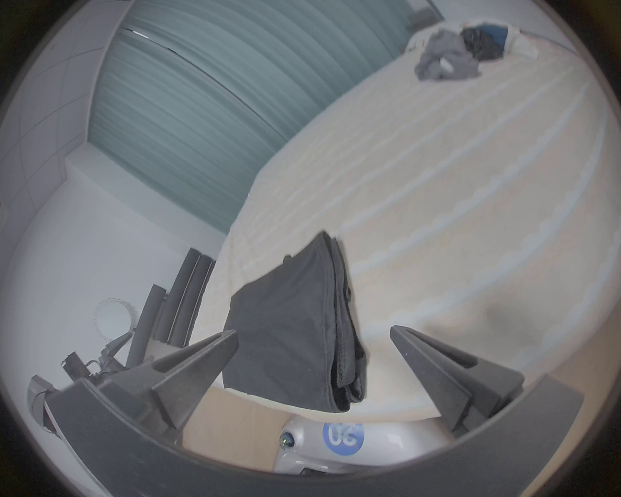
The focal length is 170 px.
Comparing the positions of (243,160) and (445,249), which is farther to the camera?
(243,160)

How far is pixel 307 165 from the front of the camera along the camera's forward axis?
52.4cm

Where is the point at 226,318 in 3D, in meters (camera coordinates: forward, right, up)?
(0.390, -0.220, -0.182)

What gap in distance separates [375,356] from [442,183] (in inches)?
8.35

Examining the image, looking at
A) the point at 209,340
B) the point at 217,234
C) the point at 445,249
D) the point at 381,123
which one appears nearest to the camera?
the point at 209,340

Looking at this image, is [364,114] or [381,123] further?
[364,114]

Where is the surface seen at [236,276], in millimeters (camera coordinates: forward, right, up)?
(474, -222, -84)

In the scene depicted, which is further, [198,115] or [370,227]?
[198,115]

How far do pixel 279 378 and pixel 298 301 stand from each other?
0.11 metres

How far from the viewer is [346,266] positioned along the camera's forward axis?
0.722ft

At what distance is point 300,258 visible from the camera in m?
0.27

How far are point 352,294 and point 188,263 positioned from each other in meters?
2.29

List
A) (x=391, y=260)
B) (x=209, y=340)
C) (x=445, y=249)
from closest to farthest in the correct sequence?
1. (x=209, y=340)
2. (x=445, y=249)
3. (x=391, y=260)

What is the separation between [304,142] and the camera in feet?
2.45

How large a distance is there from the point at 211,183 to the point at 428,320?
2.21m

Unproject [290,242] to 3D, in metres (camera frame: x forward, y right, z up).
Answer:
(0.351, -0.041, 0.013)

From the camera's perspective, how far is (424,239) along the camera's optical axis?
0.16 metres

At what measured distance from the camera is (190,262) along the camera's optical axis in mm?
1860

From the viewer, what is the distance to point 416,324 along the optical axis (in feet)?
0.42

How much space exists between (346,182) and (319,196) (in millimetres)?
73

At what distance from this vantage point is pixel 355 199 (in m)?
0.27

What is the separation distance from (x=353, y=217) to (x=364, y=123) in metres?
0.36

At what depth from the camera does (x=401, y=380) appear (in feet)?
0.36
